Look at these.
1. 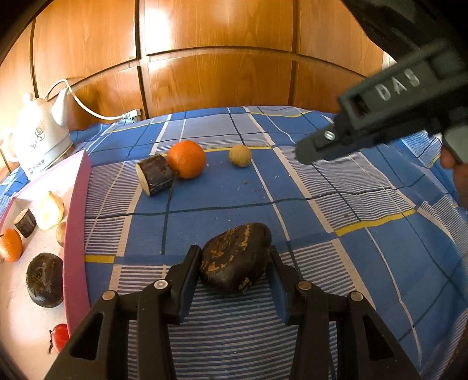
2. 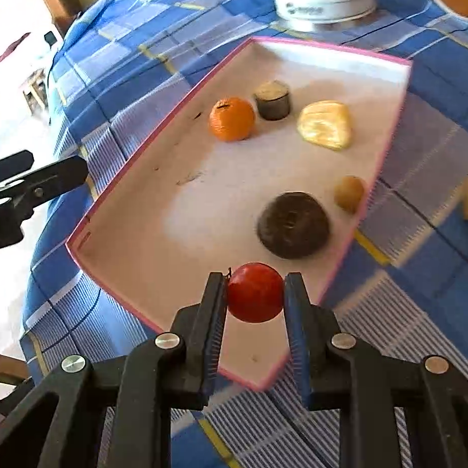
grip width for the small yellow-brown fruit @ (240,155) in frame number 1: 2.7 cm.
